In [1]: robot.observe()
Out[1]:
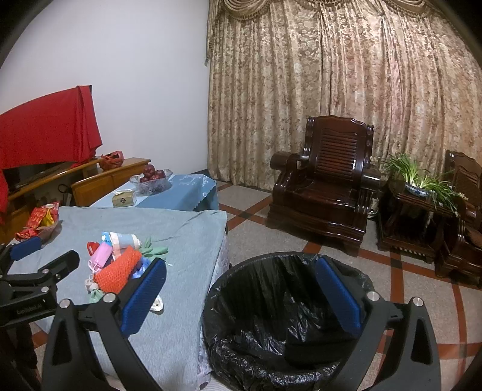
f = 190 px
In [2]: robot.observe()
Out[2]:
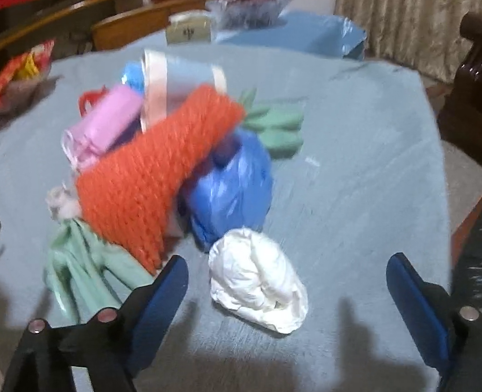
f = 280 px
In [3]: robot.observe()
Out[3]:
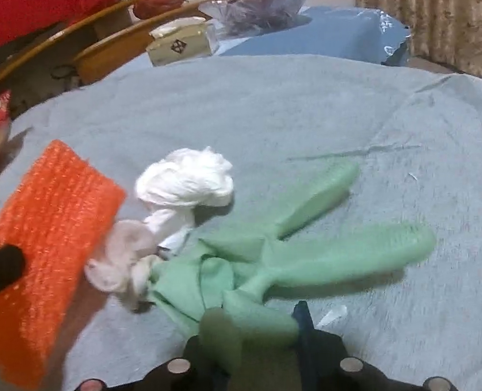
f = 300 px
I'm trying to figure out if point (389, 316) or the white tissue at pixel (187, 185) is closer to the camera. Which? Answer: point (389, 316)
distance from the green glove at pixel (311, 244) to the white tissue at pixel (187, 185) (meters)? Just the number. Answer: 0.08
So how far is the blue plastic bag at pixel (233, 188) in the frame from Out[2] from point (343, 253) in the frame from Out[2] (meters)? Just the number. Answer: 0.09
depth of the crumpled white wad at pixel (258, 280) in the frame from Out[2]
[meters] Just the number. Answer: 0.14
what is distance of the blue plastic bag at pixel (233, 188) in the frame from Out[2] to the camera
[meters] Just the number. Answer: 0.18
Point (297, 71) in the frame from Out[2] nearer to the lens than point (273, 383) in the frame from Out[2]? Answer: No.
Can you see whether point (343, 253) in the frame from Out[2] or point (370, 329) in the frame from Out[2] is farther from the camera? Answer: point (343, 253) in the frame from Out[2]
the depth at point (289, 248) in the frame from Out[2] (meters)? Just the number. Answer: 0.19
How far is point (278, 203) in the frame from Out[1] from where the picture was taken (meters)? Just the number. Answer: 1.45
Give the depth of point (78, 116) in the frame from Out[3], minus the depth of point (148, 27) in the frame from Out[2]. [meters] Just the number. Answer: -0.70
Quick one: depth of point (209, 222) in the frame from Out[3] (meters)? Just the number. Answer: 0.18
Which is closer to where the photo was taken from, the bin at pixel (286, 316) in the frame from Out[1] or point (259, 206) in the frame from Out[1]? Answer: bin at pixel (286, 316) in the frame from Out[1]
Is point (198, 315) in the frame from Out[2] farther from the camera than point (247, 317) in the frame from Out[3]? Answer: Yes.
